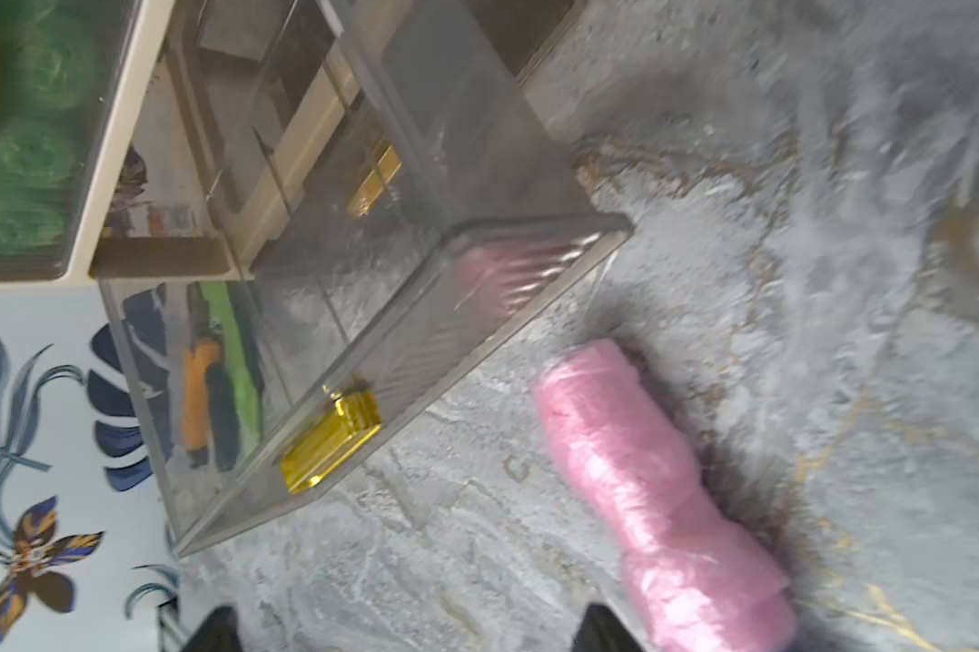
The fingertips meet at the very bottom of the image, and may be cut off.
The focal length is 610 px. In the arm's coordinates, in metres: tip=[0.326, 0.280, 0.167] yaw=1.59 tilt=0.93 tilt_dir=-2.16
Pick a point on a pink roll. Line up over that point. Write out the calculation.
Pink roll: pixel (654, 499)
Spot straight below the gripper: (766, 469)
Gap right in the image: about -0.024 m
Gap up in the image: about -0.010 m
Image right, in the arm's axes = (cos(yaw), sin(yaw)) = (cos(1.59), sin(1.59)) = (-0.019, 1.000)
Image up, in the arm's axes = (-sin(yaw), cos(yaw)) = (-1.000, -0.019)
Move = gap right * image right + gap up * image up = -0.024 * (-0.019, 1.000) + (-0.010) * (-1.000, -0.019) = (0.010, -0.024) m
New position = tip + move = (0.326, 0.280) + (0.010, -0.024) = (0.336, 0.256) m
Length of the move = sqrt(0.010^2 + (-0.024)^2) = 0.026 m
Lined up before the move (within 0.02 m)? 0.026 >= 0.02, so no
